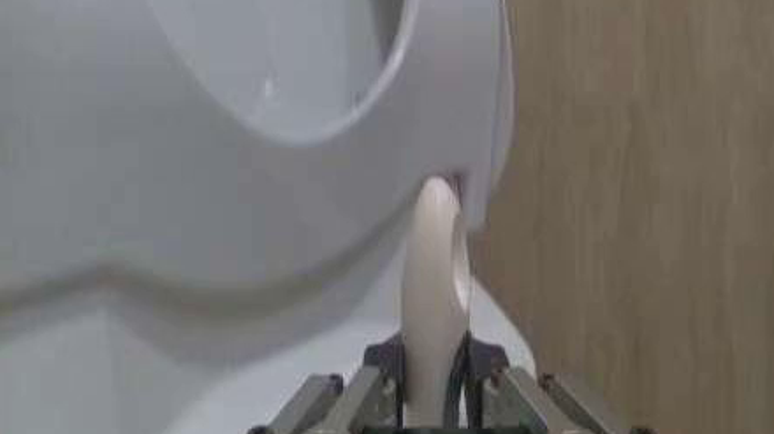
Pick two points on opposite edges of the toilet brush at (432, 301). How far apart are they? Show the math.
Physical size ~ 2.4 cm
Opposite edges: (401, 301), (470, 301)
Size in pixels = 470 - 401 = 69 px
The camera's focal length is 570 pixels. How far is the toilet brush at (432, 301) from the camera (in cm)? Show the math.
Distance from the camera = focal length * physical size / size in pixels = 570 * 2.4 / 69 = 19.8 cm
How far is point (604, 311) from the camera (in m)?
0.713
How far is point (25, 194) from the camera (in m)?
0.229
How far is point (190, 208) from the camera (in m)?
0.284
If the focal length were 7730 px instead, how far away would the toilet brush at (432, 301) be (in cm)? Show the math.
Distance from the camera = focal length * physical size / size in pixels = 7730 * 2.4 / 69 = 268.9 cm
